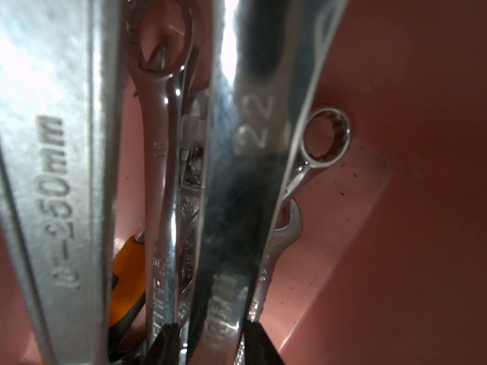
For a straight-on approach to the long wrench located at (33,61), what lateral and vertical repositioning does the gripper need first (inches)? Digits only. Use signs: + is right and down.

-1, -4

